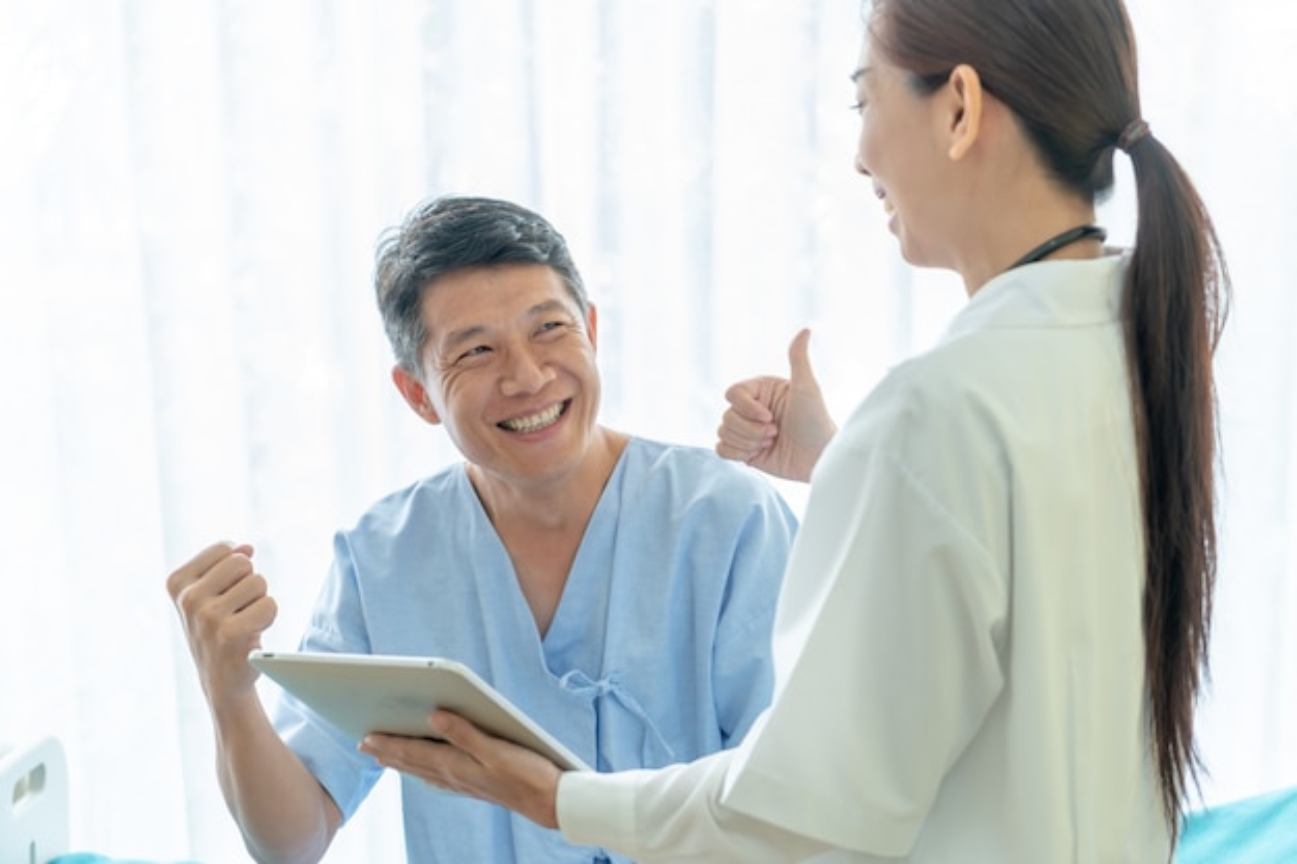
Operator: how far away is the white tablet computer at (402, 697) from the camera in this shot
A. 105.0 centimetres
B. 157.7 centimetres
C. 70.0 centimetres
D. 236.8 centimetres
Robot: B. 157.7 centimetres
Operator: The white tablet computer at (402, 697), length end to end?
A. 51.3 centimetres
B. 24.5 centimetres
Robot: B. 24.5 centimetres
